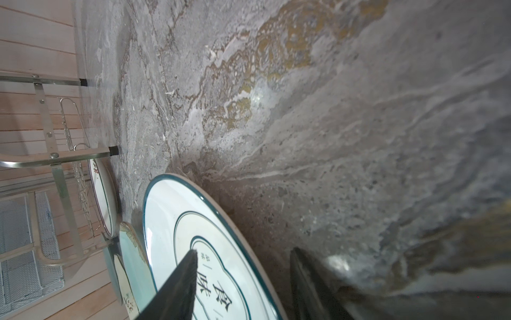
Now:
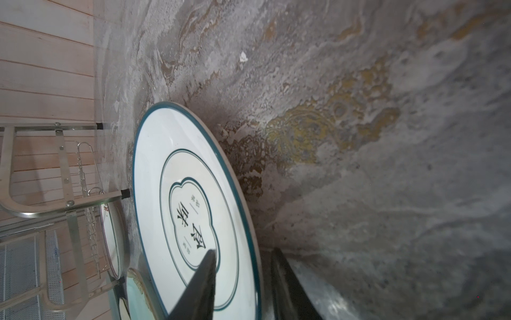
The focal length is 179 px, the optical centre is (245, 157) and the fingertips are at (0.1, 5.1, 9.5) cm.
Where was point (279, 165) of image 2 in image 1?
[270, 77]
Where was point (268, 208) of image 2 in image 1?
[257, 131]
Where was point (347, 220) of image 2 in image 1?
[339, 124]
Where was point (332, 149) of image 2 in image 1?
[329, 42]
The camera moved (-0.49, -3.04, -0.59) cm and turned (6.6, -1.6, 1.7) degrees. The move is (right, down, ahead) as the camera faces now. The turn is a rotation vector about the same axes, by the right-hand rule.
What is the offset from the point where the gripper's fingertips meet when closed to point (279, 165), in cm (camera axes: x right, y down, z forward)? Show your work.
Same point in image 1: (270, 77)
Lens distortion: small
Without the rotation = (270, 77) rotated by (-6.6, 1.6, -1.7) degrees = (272, 100)
Disparity in y = 100 − 165 = -65 px
Pixels from centre = 100 − 157 = -57 px
Depth = (focal length × move down − pixels from centre × move ahead) / disparity = (179 × (-3.04) − (-57) × (-0.59)) / (-65) = (-544.16 − 33.63) / (-65) = -577.79 / (-65) = 8.9 cm
Right of the camera = (x − centre x) × depth / focal length = (279 − 245) × 8.9 / 179 = 1.7 cm
Down from the camera = (y − centre y) × depth / focal length = (165 − 157) × 8.9 / 179 = 0.4 cm
From the fingertips = (right, down, depth) − fingertips = (1.7, 0.4, 8.9) − (0.1, 5.1, 9.5) = (1.6, -4.7, -0.6) cm
Between the fingers? no
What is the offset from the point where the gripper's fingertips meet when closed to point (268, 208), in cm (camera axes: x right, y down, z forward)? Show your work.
Same point in image 1: (257, 131)
Lens distortion: small, but non-square pixels can throw off triangulation
Depth ≈ 10.5 cm
Right of the camera ≈ 1.4 cm
Down from the camera ≈ 2.8 cm
From the fingertips = (right, down, depth) − fingertips = (1.4, 2.8, 10.5) − (0.1, 5.1, 9.5) = (1.3, -2.3, 1.0) cm
Between the fingers? no
